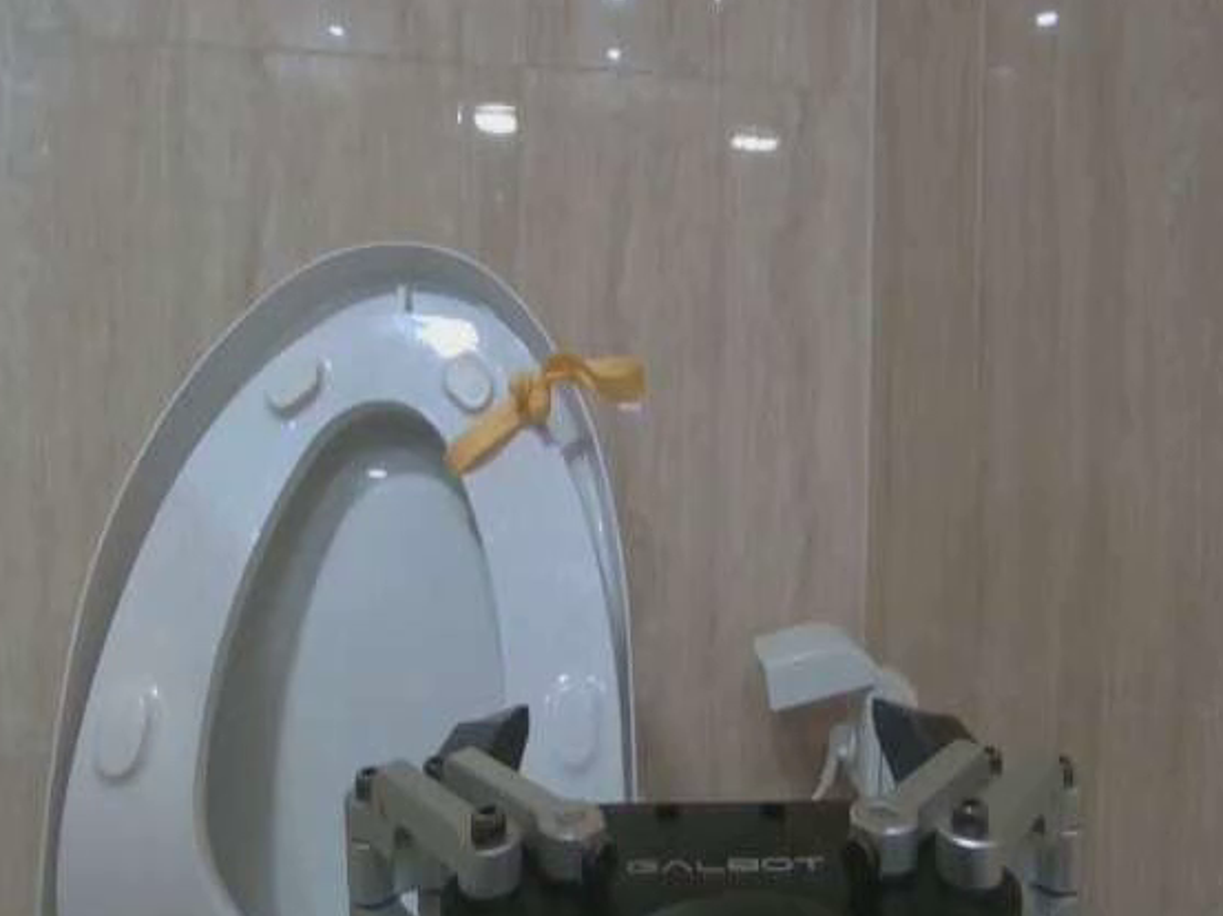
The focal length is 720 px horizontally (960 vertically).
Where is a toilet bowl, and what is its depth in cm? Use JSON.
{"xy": [308, 600], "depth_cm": 53.3}
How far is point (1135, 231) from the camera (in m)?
0.42
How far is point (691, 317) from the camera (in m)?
0.82
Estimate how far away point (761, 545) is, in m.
0.84
